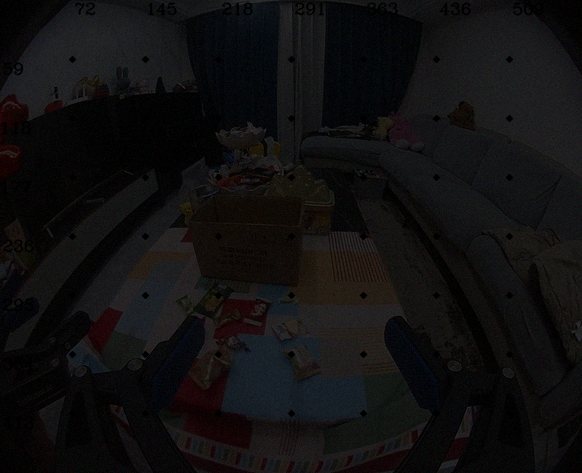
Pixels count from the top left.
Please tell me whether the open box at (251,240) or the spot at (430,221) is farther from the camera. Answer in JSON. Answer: {"result": "spot at (430,221)"}
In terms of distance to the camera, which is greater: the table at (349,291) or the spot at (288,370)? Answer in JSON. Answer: {"result": "table at (349,291)"}
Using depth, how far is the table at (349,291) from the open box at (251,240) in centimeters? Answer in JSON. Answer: {"result_cm": 23.9}
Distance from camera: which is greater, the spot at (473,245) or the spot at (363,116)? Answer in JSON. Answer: {"result": "spot at (363,116)"}
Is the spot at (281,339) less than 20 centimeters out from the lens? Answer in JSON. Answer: {"result": false}
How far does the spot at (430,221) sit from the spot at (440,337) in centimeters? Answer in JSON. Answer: {"result_cm": 63.4}
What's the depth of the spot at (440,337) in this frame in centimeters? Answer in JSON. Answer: {"result_cm": 73.6}
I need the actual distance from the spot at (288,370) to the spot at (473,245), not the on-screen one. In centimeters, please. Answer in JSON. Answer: {"result_cm": 86.8}
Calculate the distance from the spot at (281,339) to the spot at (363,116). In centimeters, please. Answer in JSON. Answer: {"result_cm": 285.9}
